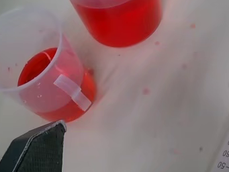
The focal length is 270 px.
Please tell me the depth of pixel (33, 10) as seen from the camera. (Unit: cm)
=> Somewhere near 22.5 centimeters.
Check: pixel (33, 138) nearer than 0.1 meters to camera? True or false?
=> true
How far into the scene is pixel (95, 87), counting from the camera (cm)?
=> It's about 26.1 centimeters away.
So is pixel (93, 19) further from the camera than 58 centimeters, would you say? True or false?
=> false
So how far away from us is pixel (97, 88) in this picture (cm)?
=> Close to 25.9 centimeters.
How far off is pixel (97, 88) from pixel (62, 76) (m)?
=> Somewhere around 0.057 meters.
